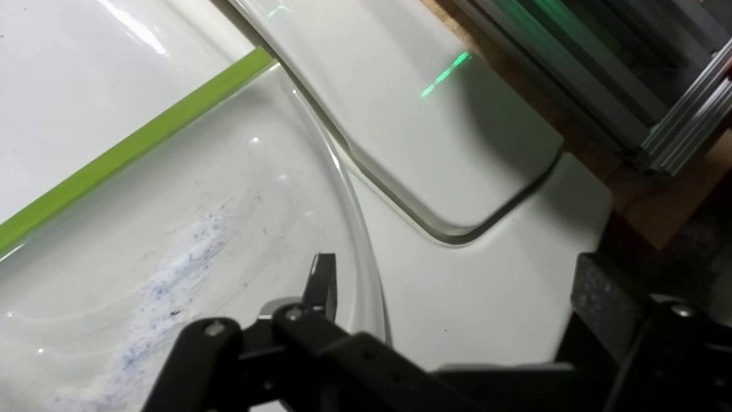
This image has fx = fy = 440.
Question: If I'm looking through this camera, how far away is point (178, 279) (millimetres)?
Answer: Point (178, 279) sits about 230 mm away.

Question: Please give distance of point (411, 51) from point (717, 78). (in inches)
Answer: They're about 9.4 in apart.

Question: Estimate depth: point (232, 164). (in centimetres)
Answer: I'd say 23.1 cm.

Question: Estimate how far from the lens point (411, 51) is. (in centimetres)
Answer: I'd say 26.7 cm.

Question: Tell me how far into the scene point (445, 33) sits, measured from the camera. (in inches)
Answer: About 11.1 in from the camera.

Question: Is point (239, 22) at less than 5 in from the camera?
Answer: no

